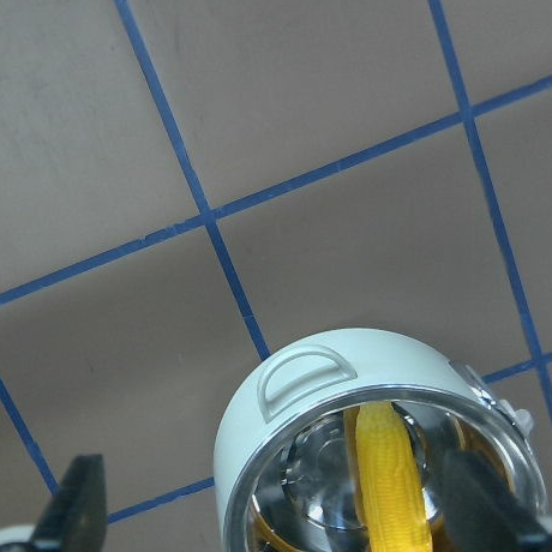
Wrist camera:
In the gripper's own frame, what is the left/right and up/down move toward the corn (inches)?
Right by 4.7 in and down by 6.1 in

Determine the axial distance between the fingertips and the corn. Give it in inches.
10.4 in

